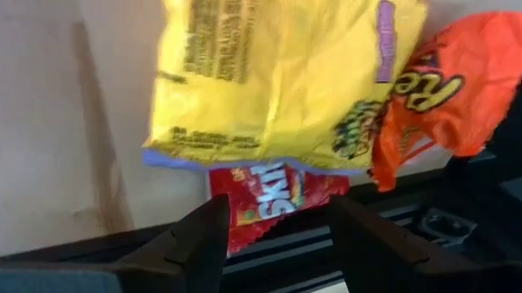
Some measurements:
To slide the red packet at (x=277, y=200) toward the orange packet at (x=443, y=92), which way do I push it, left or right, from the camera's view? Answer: right
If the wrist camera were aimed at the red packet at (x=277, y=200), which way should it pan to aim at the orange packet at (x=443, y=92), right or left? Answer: right
